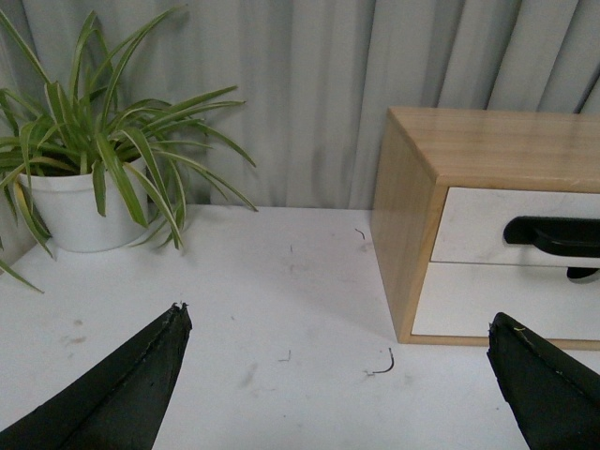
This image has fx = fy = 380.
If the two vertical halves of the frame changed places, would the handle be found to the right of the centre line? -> no
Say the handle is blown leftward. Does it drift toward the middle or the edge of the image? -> the middle
